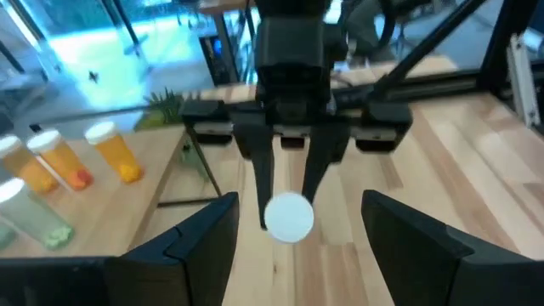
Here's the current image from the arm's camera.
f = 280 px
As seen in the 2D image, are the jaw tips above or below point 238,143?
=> below
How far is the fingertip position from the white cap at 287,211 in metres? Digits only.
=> 0.044
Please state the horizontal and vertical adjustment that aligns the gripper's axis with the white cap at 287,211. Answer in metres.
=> left by 0.003, then down by 0.025
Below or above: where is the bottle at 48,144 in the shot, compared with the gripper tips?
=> above
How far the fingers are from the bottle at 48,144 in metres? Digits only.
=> 0.254
